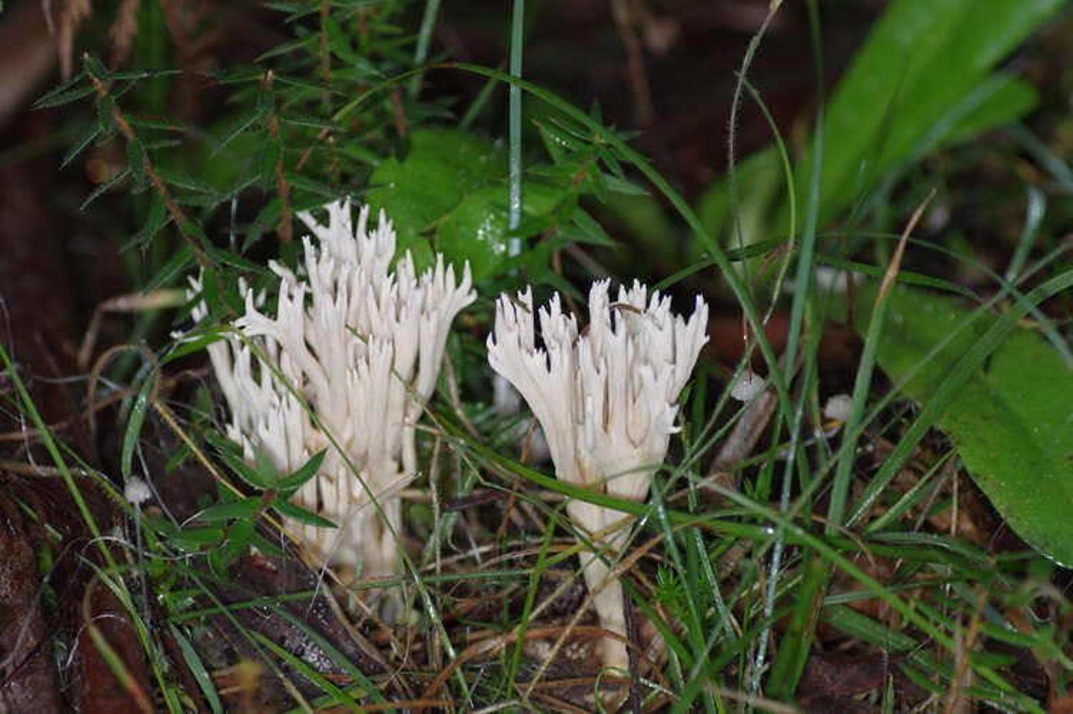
Give the depth of the white mushroom at column 344, row 377 relative to the camera. Answer in centimeters. Roughly is fine. Digits only.
23

Give the depth of the white coral fungus at column 603, row 404 relative to the camera. Answer in centimeters. Roughly is fine. Digits only.
22

Give the depth of the surface at column 960, row 36 relative to the camera. Answer in centimeters. Roughly is fine. Digits only.
33

Give the depth of the surface at column 389, row 399 relative to the camera. Answer in centimeters. Roughly is fine. Digits only.
24

